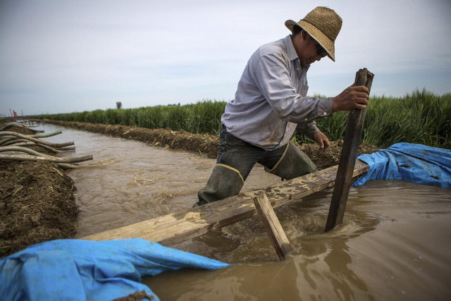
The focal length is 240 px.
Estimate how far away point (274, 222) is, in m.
1.275
